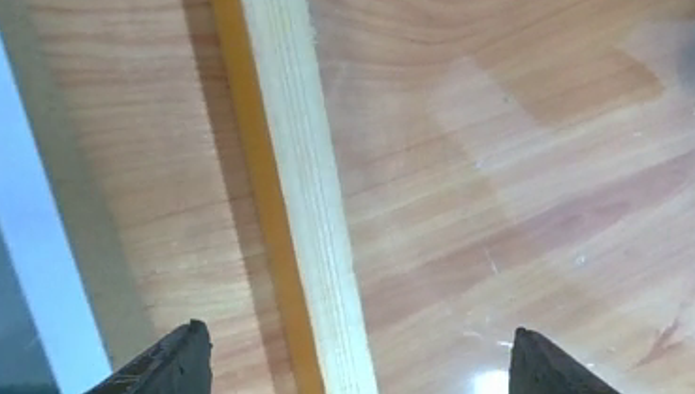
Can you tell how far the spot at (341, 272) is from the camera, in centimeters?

About 20.5 centimetres.

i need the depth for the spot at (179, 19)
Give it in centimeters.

About 18.6 centimetres.

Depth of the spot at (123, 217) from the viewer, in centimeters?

About 18.8 centimetres.

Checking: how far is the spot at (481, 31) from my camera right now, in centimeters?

About 22.6 centimetres.

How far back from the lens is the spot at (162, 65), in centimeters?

About 18.6 centimetres.

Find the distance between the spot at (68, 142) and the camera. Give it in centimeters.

About 17.9 centimetres.

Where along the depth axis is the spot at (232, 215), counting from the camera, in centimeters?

About 20.2 centimetres.

